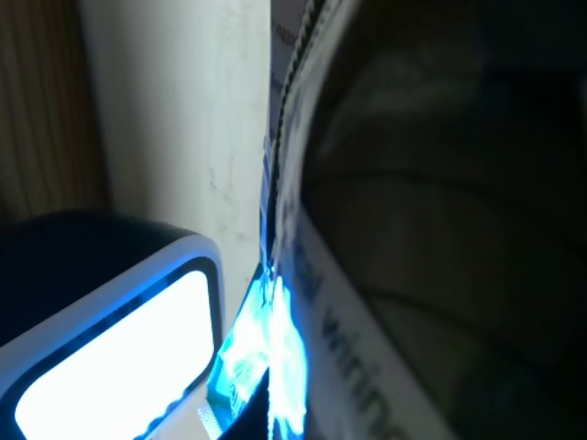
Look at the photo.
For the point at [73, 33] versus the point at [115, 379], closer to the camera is the point at [115, 379].
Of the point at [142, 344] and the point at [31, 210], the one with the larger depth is the point at [31, 210].
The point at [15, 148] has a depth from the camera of 17.4 cm.
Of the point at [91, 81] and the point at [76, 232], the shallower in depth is the point at [76, 232].
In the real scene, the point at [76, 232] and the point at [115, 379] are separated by 6.7 cm, point to point.
